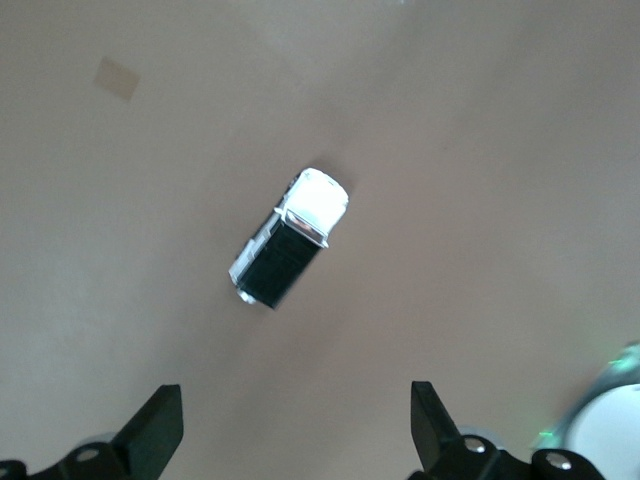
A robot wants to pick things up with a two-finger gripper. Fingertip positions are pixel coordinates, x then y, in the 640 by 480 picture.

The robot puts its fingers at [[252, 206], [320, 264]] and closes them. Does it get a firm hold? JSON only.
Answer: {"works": true}

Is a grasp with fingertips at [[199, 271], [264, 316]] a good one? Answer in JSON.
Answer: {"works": false, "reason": "misses"}

